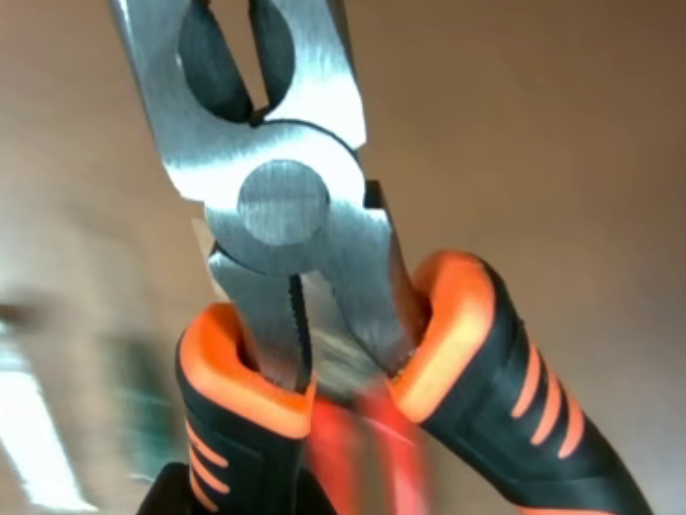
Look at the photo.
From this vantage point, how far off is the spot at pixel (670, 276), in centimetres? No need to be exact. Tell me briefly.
Along the camera's viewing axis, the spot at pixel (670, 276) is 29 cm out.
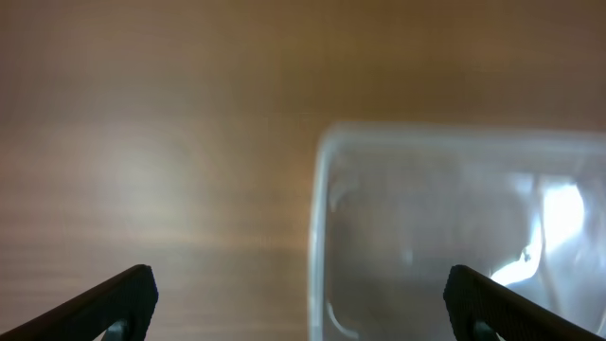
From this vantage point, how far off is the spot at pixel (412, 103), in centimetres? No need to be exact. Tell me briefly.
Along the camera's viewing axis, the spot at pixel (412, 103) is 30 cm out.
